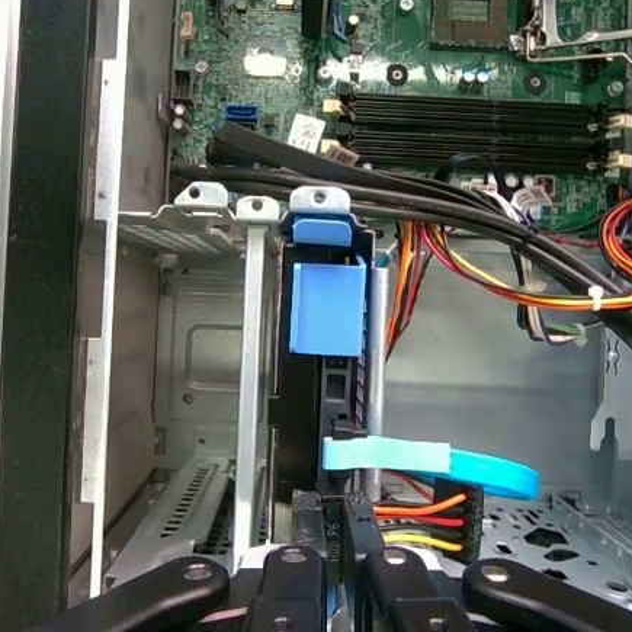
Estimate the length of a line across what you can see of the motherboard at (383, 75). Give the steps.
True size: about 24.3 cm
Endpoints: (173, 68), (624, 83)
Size in the image = sqrt((624 - 173)^2 + (83 - 68)^2) = 451 px
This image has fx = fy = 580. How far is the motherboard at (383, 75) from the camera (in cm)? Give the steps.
Distance = focal length * true size / size in the image = 580 * 24.3 / 451 = 31.3 cm
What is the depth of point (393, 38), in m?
0.308
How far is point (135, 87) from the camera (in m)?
0.246
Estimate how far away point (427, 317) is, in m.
0.323
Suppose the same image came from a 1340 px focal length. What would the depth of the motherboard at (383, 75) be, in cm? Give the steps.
Distance = focal length * true size / size in the image = 1340 * 24.3 / 451 = 72.2 cm
